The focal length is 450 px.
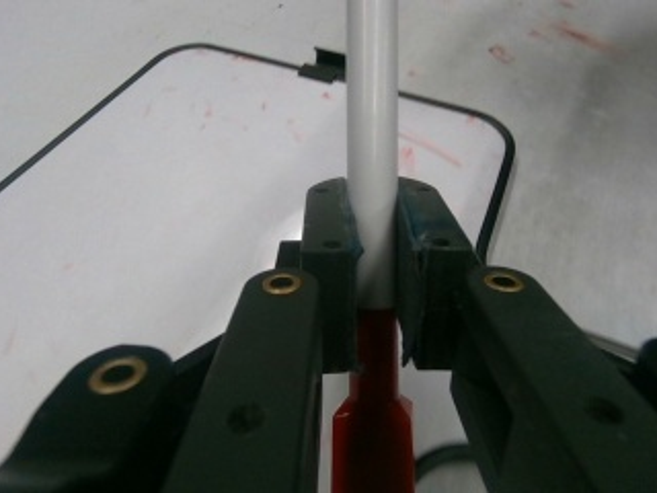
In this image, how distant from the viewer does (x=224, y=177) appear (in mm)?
158

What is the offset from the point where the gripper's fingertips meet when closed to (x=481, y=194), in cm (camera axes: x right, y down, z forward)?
(4.3, -1.3, 4.3)

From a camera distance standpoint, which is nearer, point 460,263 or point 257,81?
point 460,263

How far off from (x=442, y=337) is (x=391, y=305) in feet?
0.067

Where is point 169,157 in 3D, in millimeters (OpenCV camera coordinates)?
(-58, -33, 166)

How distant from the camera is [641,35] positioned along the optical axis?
217mm

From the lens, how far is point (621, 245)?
0.458ft

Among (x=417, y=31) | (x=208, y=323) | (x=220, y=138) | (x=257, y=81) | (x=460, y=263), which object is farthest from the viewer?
(x=417, y=31)

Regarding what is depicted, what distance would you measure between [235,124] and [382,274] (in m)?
0.114

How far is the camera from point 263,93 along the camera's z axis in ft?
0.614

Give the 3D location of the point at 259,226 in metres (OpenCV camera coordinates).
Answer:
(-0.022, -0.006, 0.145)

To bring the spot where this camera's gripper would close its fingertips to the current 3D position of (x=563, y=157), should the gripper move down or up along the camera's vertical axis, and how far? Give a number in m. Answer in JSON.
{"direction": "up", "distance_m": 0.029}

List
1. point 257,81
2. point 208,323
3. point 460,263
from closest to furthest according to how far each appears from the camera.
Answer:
point 460,263 → point 208,323 → point 257,81

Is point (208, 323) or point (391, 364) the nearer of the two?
point (391, 364)

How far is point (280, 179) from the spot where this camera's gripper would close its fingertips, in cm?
5.9

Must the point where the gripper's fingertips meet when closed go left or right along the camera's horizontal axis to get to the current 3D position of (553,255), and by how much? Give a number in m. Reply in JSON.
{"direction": "right", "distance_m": 0.062}

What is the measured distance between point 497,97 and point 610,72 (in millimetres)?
60

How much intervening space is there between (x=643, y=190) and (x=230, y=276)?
0.146m

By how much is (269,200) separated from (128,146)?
0.205 feet

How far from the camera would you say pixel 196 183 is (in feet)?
0.515

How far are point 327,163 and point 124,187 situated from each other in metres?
0.071

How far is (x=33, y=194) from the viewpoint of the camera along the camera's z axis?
0.157 metres

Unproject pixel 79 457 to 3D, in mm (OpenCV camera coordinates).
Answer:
(-24, 20, 43)

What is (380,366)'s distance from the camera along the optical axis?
8.6 centimetres

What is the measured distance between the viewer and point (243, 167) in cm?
16.1

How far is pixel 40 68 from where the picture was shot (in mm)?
210

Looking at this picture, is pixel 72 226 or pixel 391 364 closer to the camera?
pixel 391 364
